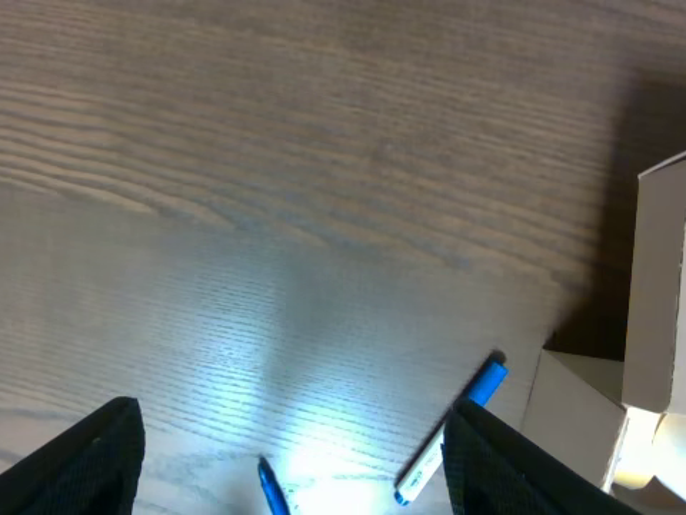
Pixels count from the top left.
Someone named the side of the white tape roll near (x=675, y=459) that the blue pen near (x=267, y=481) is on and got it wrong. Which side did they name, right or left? right
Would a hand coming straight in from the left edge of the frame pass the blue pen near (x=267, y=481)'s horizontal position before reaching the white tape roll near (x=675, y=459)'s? yes
